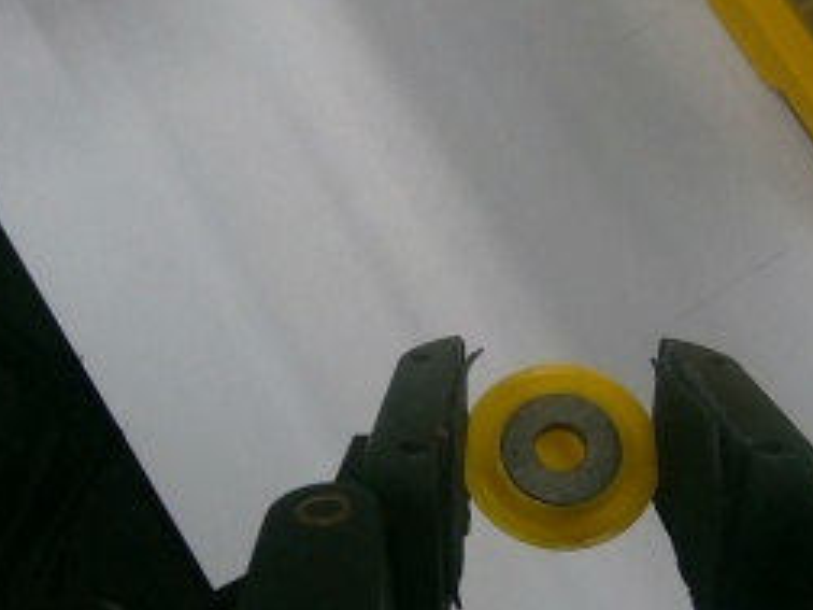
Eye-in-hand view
Q: What's the grasp width for the grey washer? Answer in a sentence.
A: Width-wise, the grey washer comes in at 16 mm.
Q: I'd like the distance from the camera to the grey washer. Answer in a sentence.
A: The camera is separated from the grey washer by 95 mm.
Q: How far apart are the small yellow wheel located at (559,469) and the grey washer located at (556,411) in real space, point to point? Answer in a sentence.
A: From the small yellow wheel located at (559,469) to the grey washer located at (556,411) it is 8 mm.
Q: Camera-to-small yellow wheel range? Answer in a sentence.
A: The depth at the small yellow wheel is 96 mm.
